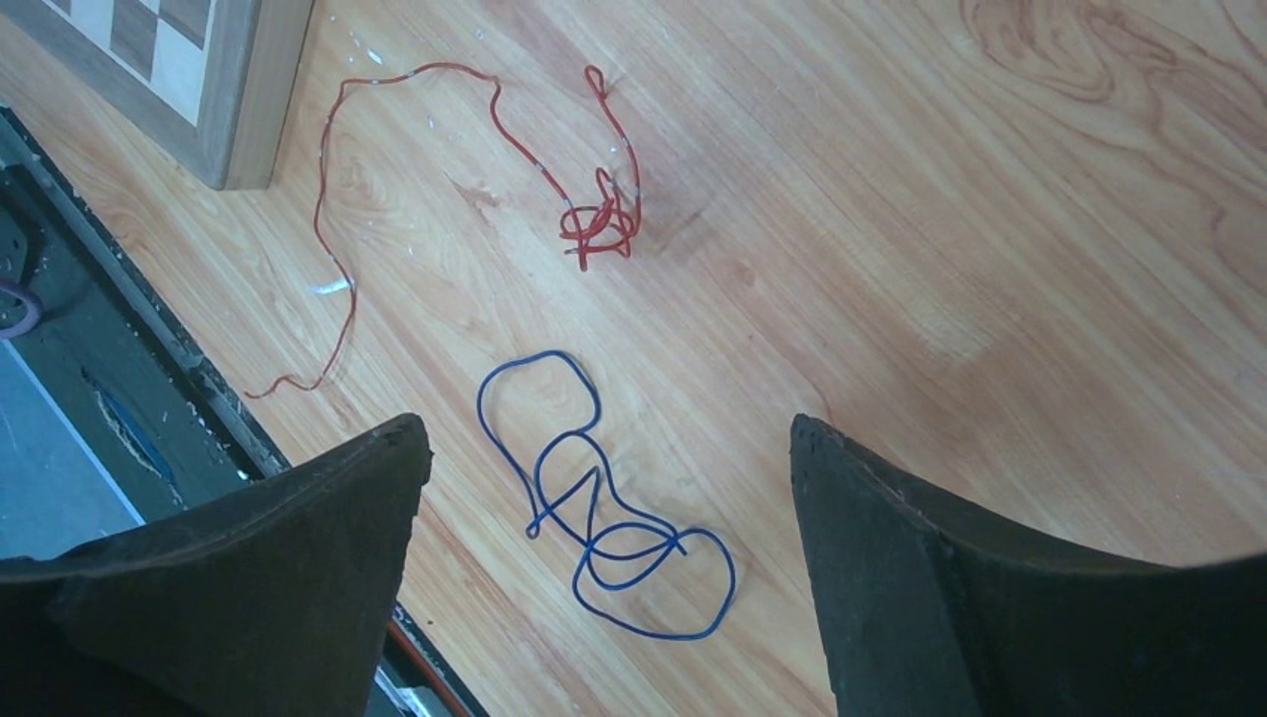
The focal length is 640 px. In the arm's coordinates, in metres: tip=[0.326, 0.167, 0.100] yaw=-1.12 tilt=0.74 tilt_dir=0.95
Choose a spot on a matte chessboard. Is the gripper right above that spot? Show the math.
Matte chessboard: at (151, 33)
Going straight down, the gripper lands at: (712, 350)
Error right in the image ≈ -0.252 m
Error up in the image ≈ 0.125 m
Image right, in the arm's axes = (cos(yaw), sin(yaw)) = (cos(-1.12), sin(-1.12)) = (0.436, -0.900)
Image up, in the arm's axes = (-sin(yaw), cos(yaw)) = (0.900, 0.436)
Move = error right · image right + error up · image up = -0.252 · (0.436, -0.900) + 0.125 · (0.900, 0.436) = (0.003, 0.281) m
New position = tip + move = (0.326, 0.167) + (0.003, 0.281) = (0.329, 0.448) m
Length of the move = √(0.003² + 0.281²) = 0.281 m
Lined up (within 0.02 m)? 0.281 ≥ 0.02, so no
